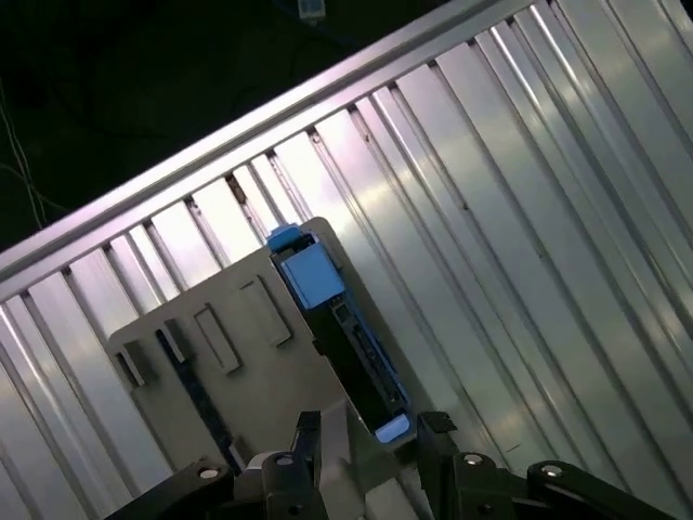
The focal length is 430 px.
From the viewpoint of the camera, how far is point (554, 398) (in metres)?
0.363

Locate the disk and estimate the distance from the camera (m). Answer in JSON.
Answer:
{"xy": [326, 294], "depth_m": 0.202}

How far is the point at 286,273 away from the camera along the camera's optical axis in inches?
7.86

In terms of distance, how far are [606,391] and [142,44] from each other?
1.365 meters

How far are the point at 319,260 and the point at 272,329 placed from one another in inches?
6.21

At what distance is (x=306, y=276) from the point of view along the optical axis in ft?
0.665

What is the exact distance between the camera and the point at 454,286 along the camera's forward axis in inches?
14.48

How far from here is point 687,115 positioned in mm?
369

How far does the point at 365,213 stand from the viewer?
1.200 feet

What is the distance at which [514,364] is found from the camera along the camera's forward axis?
0.363 metres

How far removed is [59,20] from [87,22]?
7.8 cm

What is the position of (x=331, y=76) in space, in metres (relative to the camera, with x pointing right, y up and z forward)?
(-0.010, 0.161, 0.366)

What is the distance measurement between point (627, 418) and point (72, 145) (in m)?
1.399

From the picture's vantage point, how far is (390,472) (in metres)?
0.353

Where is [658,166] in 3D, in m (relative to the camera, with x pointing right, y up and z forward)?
(0.274, 0.086, 0.370)

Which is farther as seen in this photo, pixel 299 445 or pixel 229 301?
pixel 229 301

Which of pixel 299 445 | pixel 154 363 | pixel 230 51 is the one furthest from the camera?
pixel 230 51

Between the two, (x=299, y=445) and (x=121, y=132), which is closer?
(x=299, y=445)
